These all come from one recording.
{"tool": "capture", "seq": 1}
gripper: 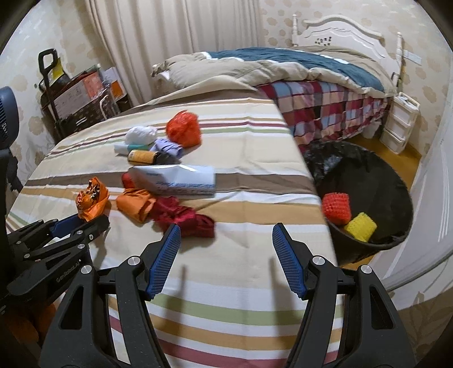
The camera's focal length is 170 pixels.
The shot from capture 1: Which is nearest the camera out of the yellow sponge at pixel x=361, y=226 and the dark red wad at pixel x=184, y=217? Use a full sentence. Of the yellow sponge at pixel x=361, y=226 and the dark red wad at pixel x=184, y=217, the shallower in depth is the dark red wad.
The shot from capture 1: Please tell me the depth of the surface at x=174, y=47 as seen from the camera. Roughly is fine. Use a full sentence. Seen from the camera, the surface at x=174, y=47 lies at a depth of 1451 mm.
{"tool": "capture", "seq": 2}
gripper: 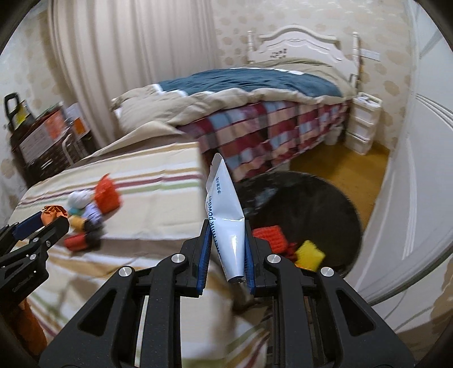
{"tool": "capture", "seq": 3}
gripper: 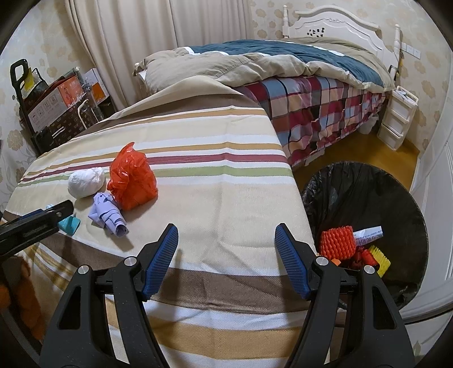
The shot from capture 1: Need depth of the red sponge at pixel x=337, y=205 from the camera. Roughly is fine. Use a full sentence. The distance from the camera to the red sponge at pixel x=337, y=205 is 316 mm.
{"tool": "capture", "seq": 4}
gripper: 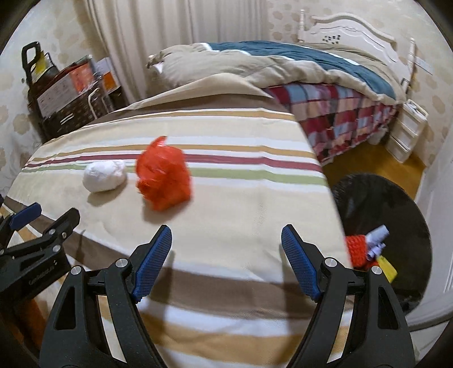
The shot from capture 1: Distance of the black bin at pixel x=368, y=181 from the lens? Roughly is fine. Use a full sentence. Looking through the camera, the black bin at pixel x=368, y=181 is about 321 mm away.
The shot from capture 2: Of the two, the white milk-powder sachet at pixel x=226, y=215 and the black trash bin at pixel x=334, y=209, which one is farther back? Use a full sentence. Between the white milk-powder sachet at pixel x=226, y=215 and the black trash bin at pixel x=334, y=209, the more distant from the lens is the black trash bin.
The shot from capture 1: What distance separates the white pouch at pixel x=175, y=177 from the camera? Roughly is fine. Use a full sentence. Looking through the camera, the white pouch at pixel x=175, y=177 is about 170 mm away.
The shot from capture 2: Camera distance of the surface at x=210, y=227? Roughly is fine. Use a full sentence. Measured from the camera, the surface at x=210, y=227 is 107 mm away.
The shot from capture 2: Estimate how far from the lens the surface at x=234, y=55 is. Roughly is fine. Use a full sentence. The depth of the surface at x=234, y=55 is 2151 mm.
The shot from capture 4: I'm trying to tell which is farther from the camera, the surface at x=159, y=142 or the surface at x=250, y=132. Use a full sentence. For the surface at x=159, y=142 versus the surface at x=250, y=132, the deeper object is the surface at x=250, y=132.
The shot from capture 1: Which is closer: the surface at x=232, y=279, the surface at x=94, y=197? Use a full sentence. In the depth comparison of the surface at x=232, y=279 and the surface at x=94, y=197, the closer one is the surface at x=232, y=279.
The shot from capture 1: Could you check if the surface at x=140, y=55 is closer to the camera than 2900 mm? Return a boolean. True
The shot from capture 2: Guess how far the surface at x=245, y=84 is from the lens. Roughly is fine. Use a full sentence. The distance between the lens and the surface at x=245, y=84 is 654 mm.
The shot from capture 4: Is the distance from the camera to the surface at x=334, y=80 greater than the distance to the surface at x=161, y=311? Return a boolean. True
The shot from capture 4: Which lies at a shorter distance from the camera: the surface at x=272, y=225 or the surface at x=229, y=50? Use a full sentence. Between the surface at x=272, y=225 and the surface at x=229, y=50, the one that comes first in depth is the surface at x=272, y=225.
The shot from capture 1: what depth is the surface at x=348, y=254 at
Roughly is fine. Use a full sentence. By my estimate, the surface at x=348, y=254 is 214 mm from the camera.
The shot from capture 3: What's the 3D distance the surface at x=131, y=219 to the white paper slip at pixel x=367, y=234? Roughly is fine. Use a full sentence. The distance of the surface at x=131, y=219 from the white paper slip at pixel x=367, y=234 is about 381 mm.
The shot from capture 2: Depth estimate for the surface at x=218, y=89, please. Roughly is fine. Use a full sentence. The camera sees the surface at x=218, y=89 at a depth of 552 mm.
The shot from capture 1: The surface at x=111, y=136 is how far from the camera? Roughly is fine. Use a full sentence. Looking through the camera, the surface at x=111, y=136 is about 330 mm away.
